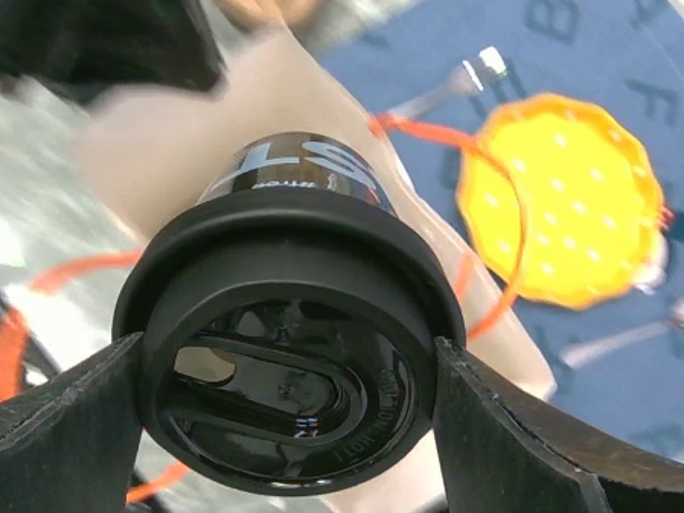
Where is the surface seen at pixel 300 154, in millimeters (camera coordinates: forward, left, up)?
(173, 12, 29)

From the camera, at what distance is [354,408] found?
14.0 centimetres

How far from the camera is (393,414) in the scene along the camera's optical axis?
5.58 inches

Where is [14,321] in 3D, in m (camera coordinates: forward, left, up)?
(0.484, 0.275, -0.055)

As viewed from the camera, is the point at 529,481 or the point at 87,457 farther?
the point at 87,457

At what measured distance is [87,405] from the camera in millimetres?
105

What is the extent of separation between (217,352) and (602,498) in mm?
93

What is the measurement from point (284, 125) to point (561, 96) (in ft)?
1.29

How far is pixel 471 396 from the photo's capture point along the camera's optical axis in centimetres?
11.0

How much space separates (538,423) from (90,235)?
485mm

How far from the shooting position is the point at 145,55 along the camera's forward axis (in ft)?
0.75

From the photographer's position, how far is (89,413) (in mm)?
105

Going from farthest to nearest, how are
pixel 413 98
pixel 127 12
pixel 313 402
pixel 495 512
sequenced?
pixel 413 98
pixel 127 12
pixel 313 402
pixel 495 512

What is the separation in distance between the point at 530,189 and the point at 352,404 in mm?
476

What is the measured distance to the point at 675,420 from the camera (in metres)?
0.57

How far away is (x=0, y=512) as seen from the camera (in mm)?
75

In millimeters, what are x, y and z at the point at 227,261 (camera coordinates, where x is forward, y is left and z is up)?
(125, 24, -1)

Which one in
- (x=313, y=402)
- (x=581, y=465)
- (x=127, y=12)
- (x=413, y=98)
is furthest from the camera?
(x=413, y=98)

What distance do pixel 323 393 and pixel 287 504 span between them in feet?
1.32

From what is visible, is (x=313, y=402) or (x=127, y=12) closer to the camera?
(x=313, y=402)

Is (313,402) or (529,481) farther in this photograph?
(313,402)

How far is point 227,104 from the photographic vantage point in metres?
0.28

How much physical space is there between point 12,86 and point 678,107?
623mm
